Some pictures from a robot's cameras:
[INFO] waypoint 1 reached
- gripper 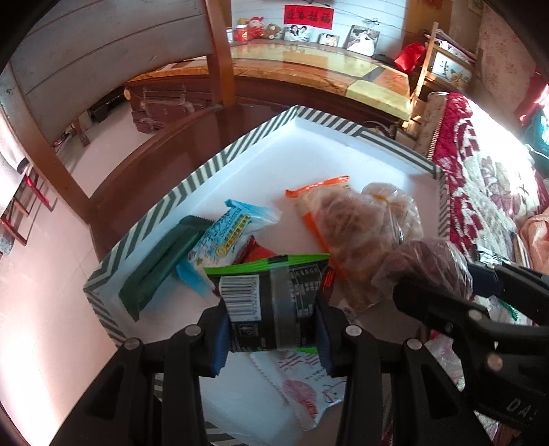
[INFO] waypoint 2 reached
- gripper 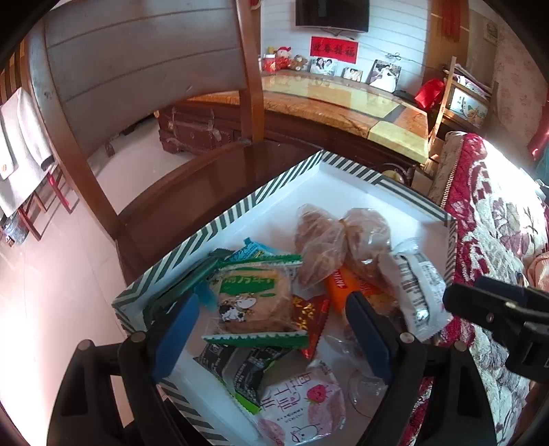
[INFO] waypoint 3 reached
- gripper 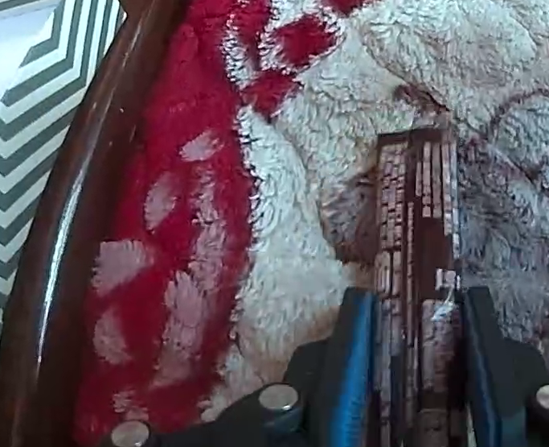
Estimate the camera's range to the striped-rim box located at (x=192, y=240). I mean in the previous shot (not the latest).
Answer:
0.18 m
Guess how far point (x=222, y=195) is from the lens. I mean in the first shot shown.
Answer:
0.20 m
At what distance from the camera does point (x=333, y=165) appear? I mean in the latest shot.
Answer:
0.16 m
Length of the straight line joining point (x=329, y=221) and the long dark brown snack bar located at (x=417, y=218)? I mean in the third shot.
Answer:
0.03 m
